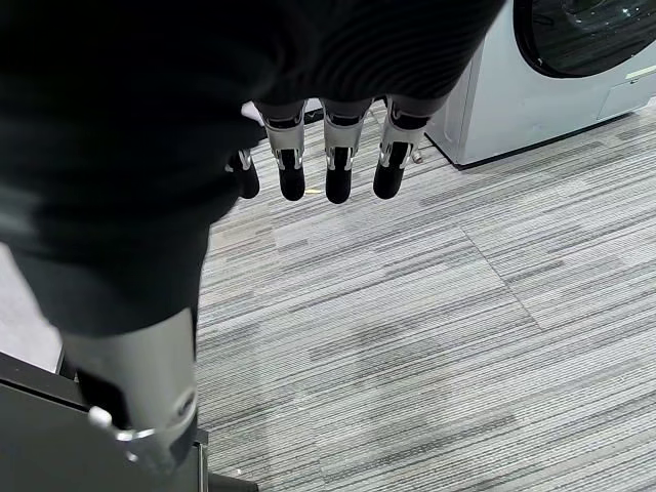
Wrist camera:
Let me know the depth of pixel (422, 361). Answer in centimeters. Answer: The camera is 62.0 cm from pixel (422, 361).
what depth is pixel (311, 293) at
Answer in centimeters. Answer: Estimated at 76.5 cm.
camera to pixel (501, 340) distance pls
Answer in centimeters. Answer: 61.3 cm or so.
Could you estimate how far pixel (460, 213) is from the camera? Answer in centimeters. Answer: The depth is 81.6 cm.
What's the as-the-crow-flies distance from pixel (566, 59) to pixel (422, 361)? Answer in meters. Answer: 0.714 m
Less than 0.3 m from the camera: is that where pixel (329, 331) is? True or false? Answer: false
